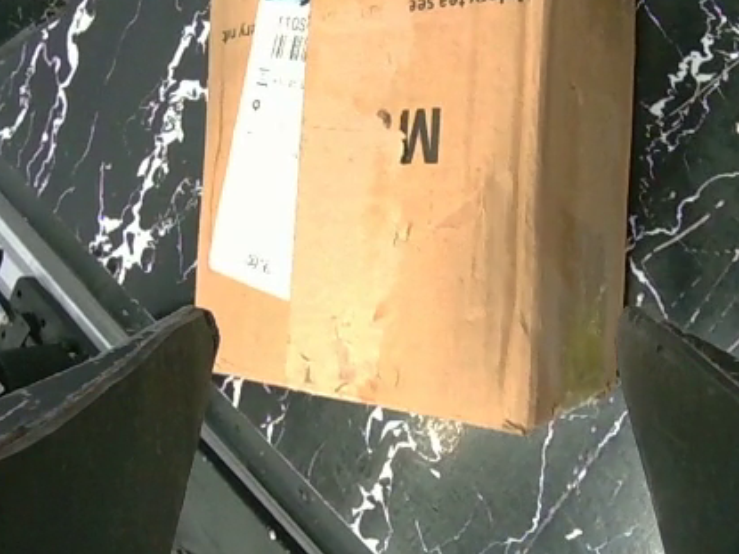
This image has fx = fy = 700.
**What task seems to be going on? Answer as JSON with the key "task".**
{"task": "picking up or handling a cardboard box"}

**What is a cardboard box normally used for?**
packing and shipping things

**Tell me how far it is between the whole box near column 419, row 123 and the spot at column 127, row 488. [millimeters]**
roughly 180 mm

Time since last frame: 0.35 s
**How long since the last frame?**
0.35 s

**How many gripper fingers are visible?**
two

